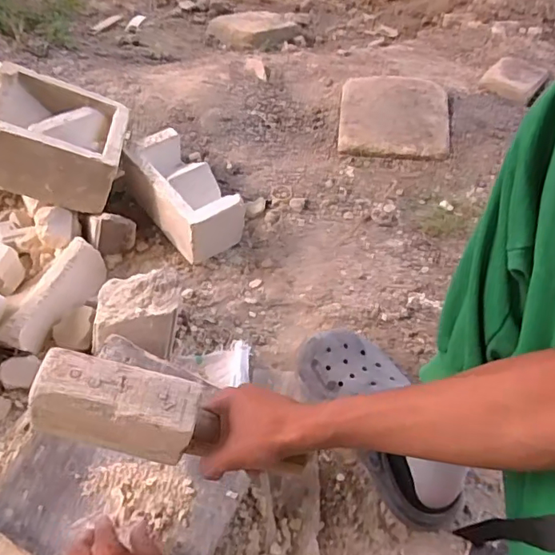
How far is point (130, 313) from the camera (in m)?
0.670
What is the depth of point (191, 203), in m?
0.806
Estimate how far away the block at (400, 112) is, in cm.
100.0
